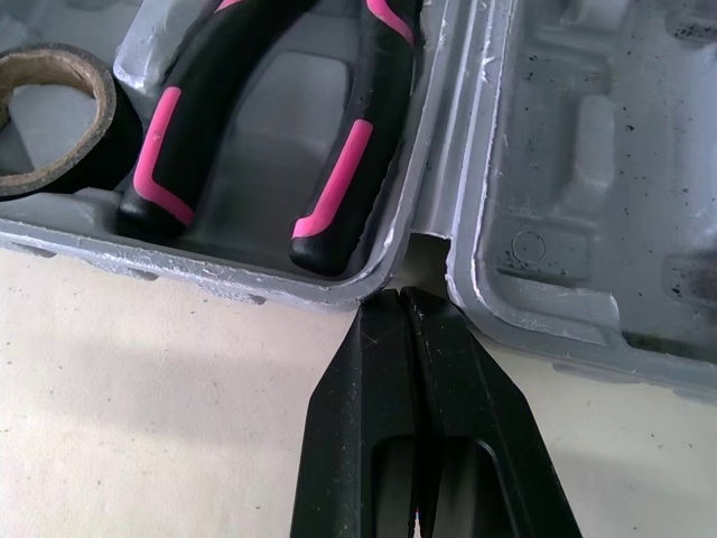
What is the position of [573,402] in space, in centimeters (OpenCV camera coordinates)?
(4.6, 2.9, 9.2)

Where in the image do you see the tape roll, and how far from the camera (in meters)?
(101, 135), 0.097 meters

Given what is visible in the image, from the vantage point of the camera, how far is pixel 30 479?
90 mm

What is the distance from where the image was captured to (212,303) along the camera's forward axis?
0.099 m

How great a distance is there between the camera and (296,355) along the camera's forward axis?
96 millimetres

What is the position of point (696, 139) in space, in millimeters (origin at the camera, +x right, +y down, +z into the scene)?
(82, -31, 105)

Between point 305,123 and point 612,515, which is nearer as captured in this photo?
point 612,515

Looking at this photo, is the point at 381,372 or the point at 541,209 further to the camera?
the point at 541,209

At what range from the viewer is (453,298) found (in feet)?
0.268

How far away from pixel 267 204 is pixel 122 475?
0.066m

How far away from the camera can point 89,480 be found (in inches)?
3.55

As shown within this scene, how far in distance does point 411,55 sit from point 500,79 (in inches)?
0.81

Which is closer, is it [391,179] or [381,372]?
[381,372]

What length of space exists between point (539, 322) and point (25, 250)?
0.108 meters

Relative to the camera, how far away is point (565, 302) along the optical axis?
0.262 feet

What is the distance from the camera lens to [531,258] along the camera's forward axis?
97mm

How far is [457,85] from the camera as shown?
98mm

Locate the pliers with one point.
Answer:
[341,179]

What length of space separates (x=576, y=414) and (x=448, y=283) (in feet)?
0.136
